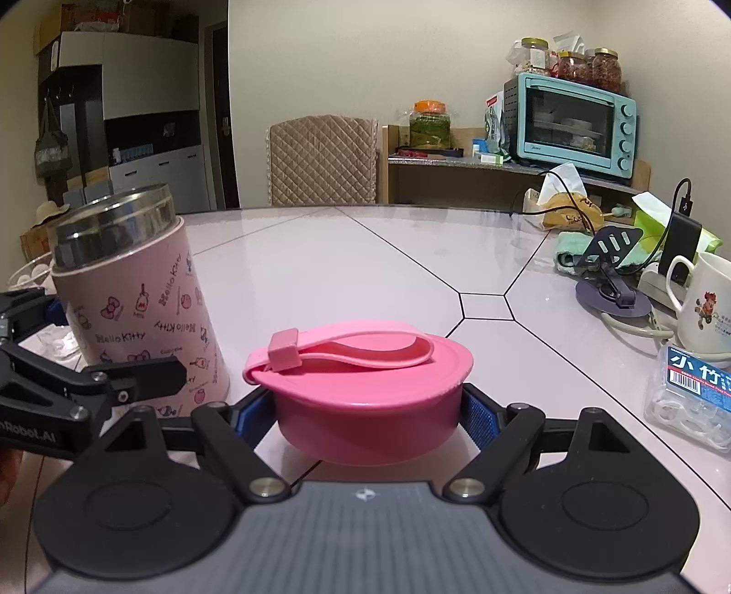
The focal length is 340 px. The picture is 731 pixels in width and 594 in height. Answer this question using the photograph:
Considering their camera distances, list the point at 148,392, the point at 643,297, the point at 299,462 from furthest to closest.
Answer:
the point at 643,297, the point at 299,462, the point at 148,392

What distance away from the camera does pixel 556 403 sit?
182mm

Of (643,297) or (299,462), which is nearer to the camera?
(299,462)

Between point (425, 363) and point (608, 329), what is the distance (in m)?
0.224

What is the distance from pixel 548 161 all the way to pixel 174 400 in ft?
3.702

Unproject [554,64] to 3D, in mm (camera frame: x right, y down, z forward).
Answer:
(603, -787, 760)

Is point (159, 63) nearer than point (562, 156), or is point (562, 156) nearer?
point (562, 156)

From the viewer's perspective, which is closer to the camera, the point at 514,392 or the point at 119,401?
the point at 119,401

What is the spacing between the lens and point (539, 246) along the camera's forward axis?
1.374 ft

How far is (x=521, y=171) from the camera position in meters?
0.867

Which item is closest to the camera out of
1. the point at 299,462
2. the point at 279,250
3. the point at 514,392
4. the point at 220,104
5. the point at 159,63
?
the point at 299,462

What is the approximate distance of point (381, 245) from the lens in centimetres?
42.1

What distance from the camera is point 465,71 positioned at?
3.325 feet

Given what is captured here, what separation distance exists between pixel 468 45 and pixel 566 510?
142.3 centimetres

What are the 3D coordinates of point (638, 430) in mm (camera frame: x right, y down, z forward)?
(168, 76, 151)

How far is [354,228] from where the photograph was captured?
49.2 cm

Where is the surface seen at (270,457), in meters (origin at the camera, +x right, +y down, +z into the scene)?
(-0.050, 0.077, 0.160)

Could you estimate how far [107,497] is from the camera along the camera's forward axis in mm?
41

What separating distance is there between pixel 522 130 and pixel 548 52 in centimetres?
31.4

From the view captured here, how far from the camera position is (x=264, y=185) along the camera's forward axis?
139.4 cm

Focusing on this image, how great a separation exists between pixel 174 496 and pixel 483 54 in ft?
4.701

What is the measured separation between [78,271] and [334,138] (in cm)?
118.7

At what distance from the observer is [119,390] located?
10.6cm
